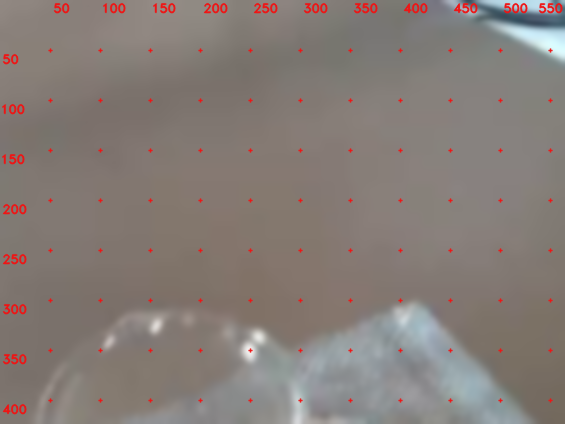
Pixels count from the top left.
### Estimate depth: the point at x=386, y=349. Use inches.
Looks like 14.4 in.

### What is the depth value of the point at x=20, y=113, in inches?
I'd estimate 22.5 in.

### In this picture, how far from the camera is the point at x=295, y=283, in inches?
It's about 16.1 in away.

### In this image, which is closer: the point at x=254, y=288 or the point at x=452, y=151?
The point at x=254, y=288 sits closer.

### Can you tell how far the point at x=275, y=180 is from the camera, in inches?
Somewhere near 19.2 in.

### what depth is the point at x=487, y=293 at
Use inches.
15.8 in, roughly.

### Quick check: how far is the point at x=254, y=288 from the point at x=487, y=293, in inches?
The distance is about 5.0 in.

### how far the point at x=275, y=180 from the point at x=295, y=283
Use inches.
The distance is about 4.0 in.

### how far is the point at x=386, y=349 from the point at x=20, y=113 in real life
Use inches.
roughly 14.8 in

